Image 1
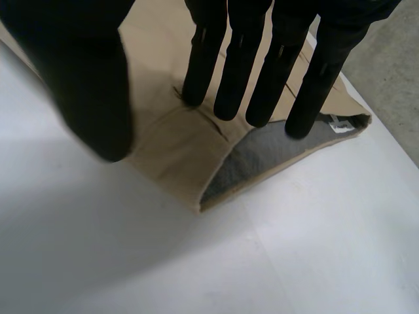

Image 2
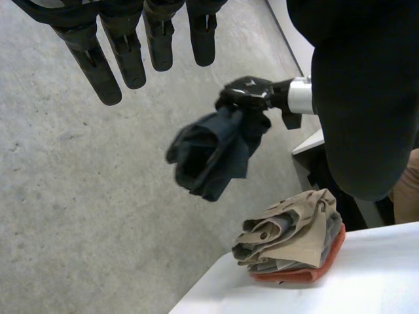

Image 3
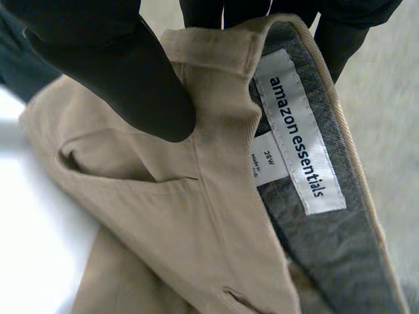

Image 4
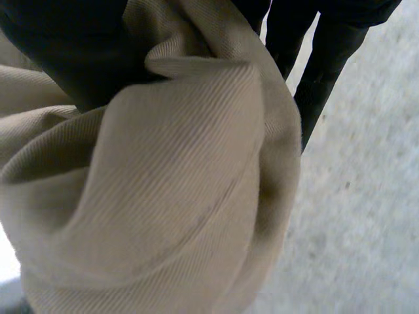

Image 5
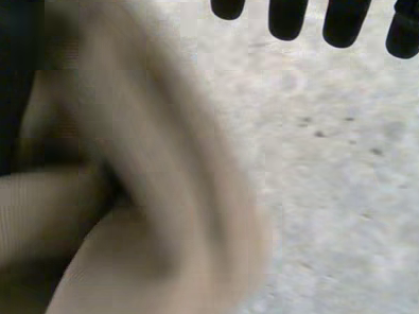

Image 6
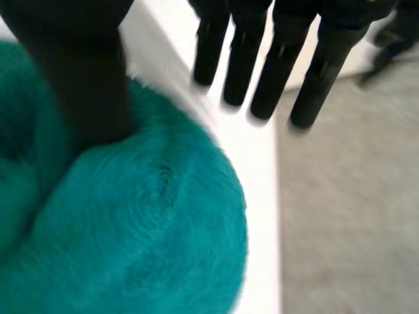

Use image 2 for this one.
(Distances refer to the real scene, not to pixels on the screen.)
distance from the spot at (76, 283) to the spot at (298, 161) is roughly 1530mm
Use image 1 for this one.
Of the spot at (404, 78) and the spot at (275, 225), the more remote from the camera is the spot at (404, 78).
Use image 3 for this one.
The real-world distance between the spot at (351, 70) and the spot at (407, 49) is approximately 110mm.
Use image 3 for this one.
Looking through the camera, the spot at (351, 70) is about 593mm away.
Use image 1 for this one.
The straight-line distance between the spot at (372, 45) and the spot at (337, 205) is 516mm.
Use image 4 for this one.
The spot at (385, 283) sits 440mm from the camera.
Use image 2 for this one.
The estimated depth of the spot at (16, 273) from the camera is 525mm.
